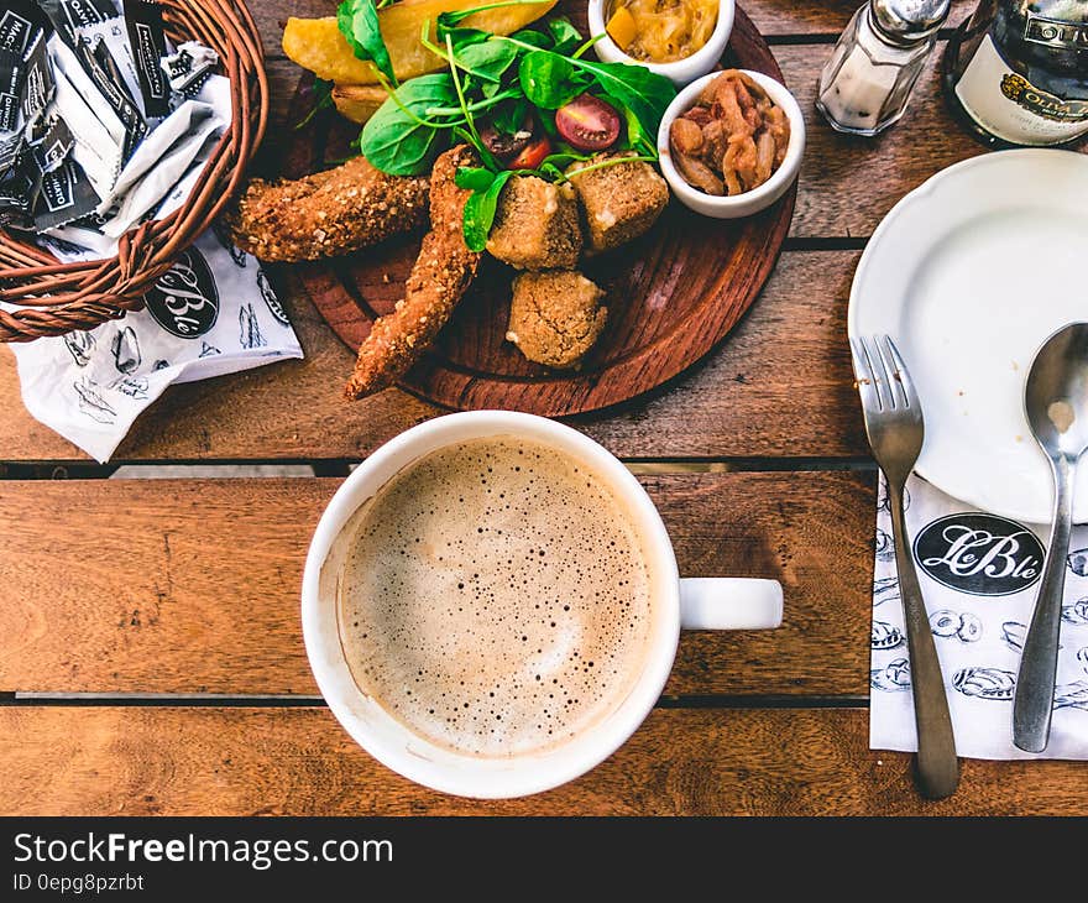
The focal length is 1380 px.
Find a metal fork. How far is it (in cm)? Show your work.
Position in the image: (895, 465)
Edges: (877, 339), (943, 796)
Size in pixels = sqrt((943 - 877)^2 + (796 - 339)^2) = 462 px
Physical size: about 18.5 cm
Depth = focal length * physical size / size in pixels = 1380 * 18.5 / 462 = 55.3 cm
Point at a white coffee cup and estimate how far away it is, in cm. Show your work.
Position in the image: (595, 737)
Edges: (306, 630), (780, 600)
Size in pixels = sqrt((780 - 306)^2 + (630 - 600)^2) = 475 px
Physical size: about 17.1 cm
Depth = focal length * physical size / size in pixels = 1380 * 17.1 / 475 = 49.7 cm
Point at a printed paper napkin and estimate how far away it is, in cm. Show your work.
Position in the image: (156, 346)
Edges: (30, 411), (270, 287)
Size in pixels = sqrt((270 - 30)^2 + (411 - 287)^2) = 270 px
Physical size: about 11.3 cm
Depth = focal length * physical size / size in pixels = 1380 * 11.3 / 270 = 57.8 cm
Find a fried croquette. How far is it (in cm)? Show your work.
Position in the image: (423, 286)
Edges: (361, 397), (475, 157)
Size in pixels = sqrt((475 - 361)^2 + (397 - 157)^2) = 266 px
Physical size: about 10.6 cm
Depth = focal length * physical size / size in pixels = 1380 * 10.6 / 266 = 55.0 cm
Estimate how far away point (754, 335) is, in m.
0.578
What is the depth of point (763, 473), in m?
0.578
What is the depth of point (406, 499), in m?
0.518
